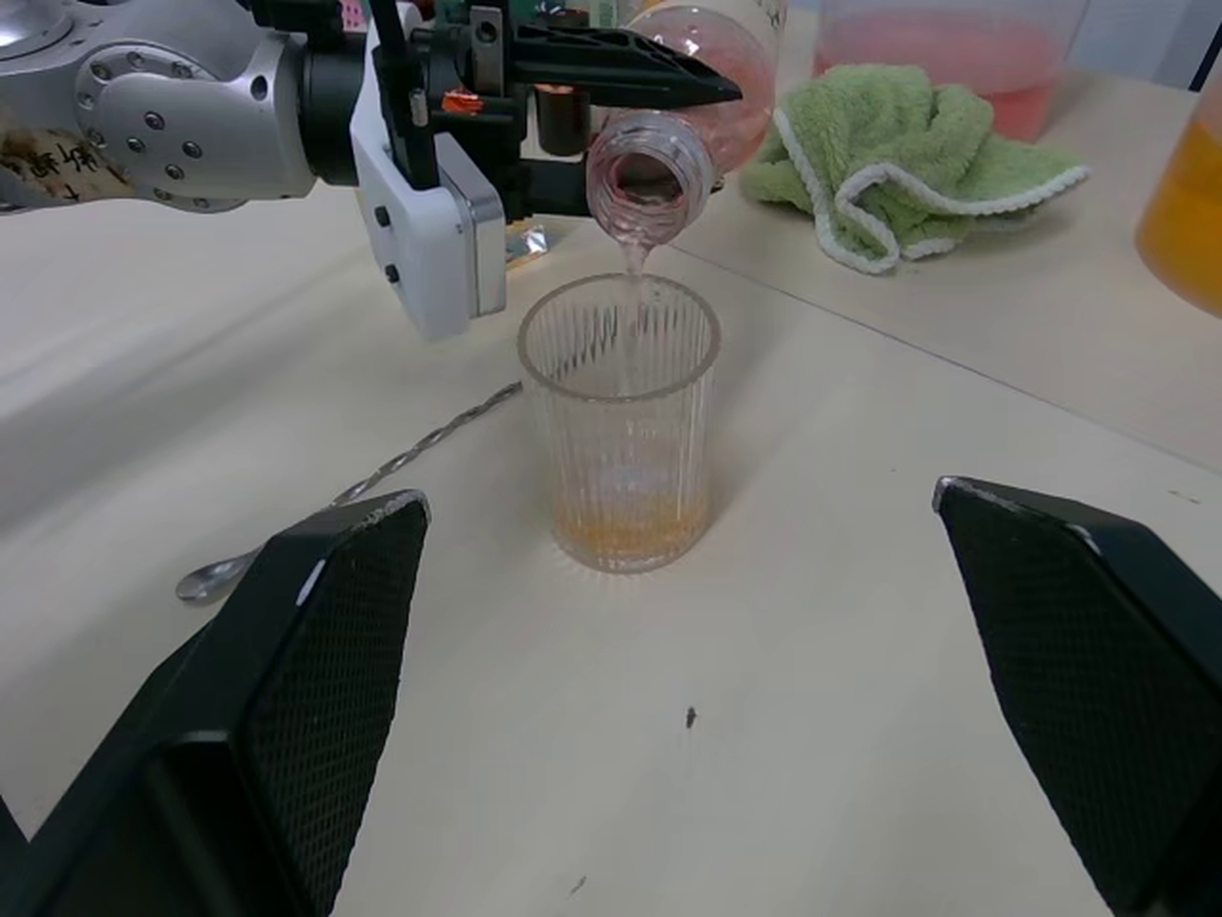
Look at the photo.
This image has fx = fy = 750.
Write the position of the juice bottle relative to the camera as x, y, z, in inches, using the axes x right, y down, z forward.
11.5, -4.5, 14.9
